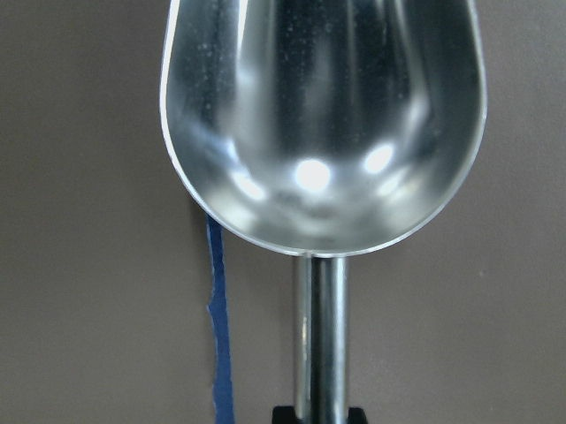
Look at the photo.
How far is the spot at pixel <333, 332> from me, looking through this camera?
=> 10.6 centimeters.
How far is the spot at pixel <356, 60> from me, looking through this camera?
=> 13.7 centimeters.
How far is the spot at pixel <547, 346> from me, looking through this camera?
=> 19.3 centimeters.
